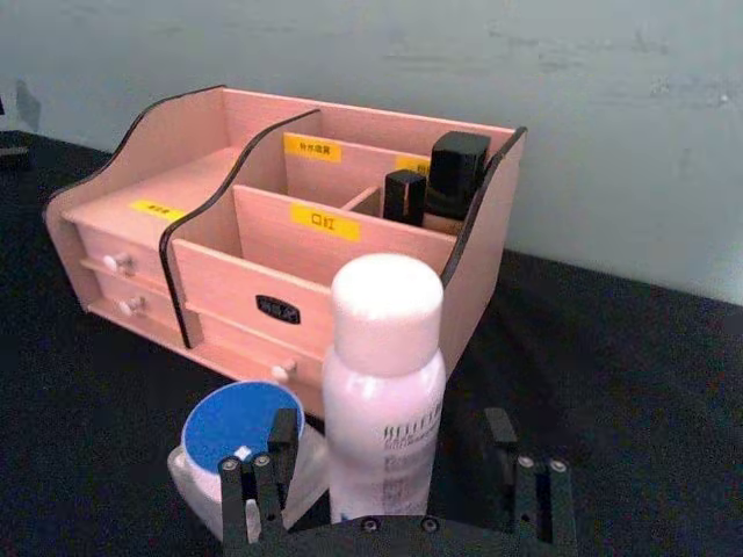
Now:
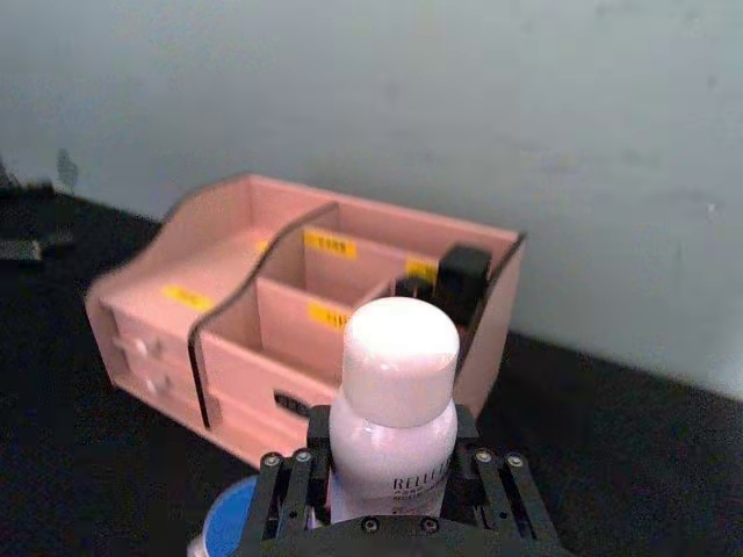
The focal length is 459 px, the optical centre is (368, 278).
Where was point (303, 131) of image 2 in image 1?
[280, 39]
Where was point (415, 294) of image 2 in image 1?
[406, 190]
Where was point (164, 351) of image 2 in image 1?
[136, 267]
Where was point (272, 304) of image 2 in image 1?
[251, 209]
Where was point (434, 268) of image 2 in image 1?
[427, 163]
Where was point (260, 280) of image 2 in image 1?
[237, 186]
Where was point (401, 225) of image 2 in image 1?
[389, 128]
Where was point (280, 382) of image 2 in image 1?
[263, 287]
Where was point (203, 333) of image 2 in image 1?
[176, 240]
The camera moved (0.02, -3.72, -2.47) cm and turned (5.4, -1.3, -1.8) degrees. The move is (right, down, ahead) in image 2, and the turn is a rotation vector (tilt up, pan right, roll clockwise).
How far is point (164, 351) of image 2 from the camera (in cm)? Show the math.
Same point in image 1: (136, 267)
Lens distortion: small
With the camera's turn undone = (136, 267) rotated by (-5.4, 1.3, 1.8) degrees = (148, 303)
Parallax in y = 303 - 351 = -48 px
Pixels from centre = 303 - 278 = 25 px
Depth = (focal length * move down - pixels from centre * move ahead) / parallax = (459 * (-3.72) - 25 * (-2.47)) / (-48) = (-1707.48 - (-61.75)) / (-48) = -1645.73 / (-48) = 34.3 cm
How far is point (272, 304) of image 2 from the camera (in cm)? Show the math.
Same point in image 1: (251, 209)
Lens distortion: small
With the camera's turn undone = (251, 209) rotated by (-5.4, 1.3, 1.8) degrees = (265, 250)
Parallax in y = 250 - 304 = -54 px
Pixels from centre = 250 - 278 = -28 px
Depth = (focal length * move down - pixels from centre * move ahead) / parallax = (459 * (-3.72) - (-28) * (-2.47)) / (-54) = (-1707.48 - 69.16) / (-54) = -1776.64 / (-54) = 32.9 cm
